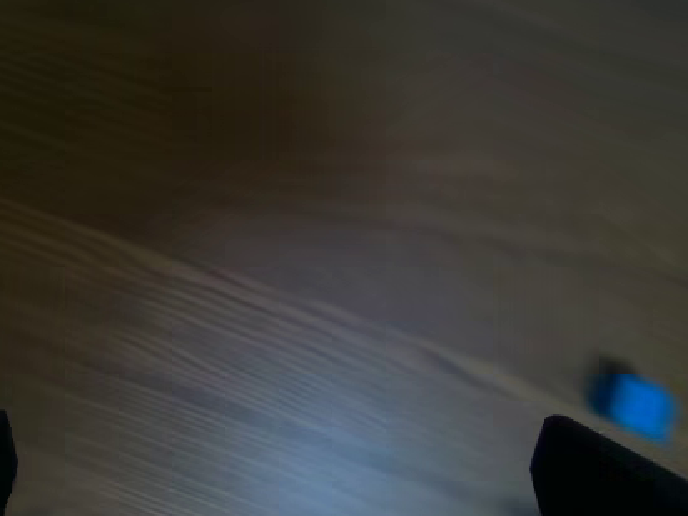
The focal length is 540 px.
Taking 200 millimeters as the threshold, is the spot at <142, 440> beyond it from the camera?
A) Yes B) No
A)

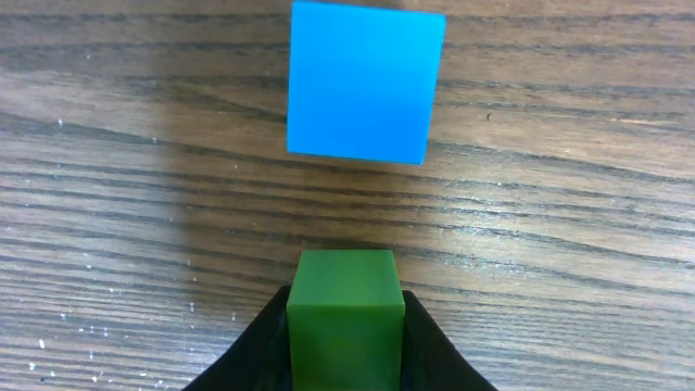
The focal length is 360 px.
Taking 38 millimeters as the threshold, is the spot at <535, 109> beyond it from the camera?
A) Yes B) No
A)

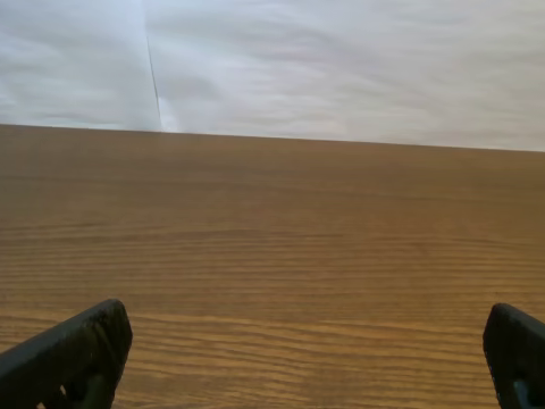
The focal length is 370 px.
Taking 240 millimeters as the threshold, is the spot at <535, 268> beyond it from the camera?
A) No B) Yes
B)

